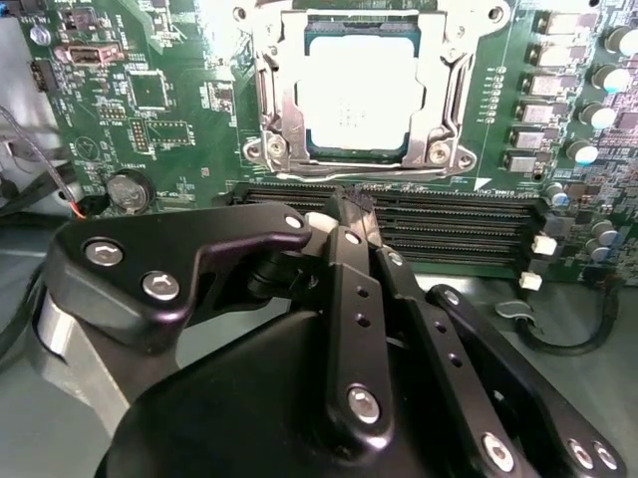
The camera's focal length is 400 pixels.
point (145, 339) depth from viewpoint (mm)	69
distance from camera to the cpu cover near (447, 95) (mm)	152
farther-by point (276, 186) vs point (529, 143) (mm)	32
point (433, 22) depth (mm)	138
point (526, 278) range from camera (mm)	176
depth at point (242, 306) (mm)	107
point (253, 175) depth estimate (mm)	187
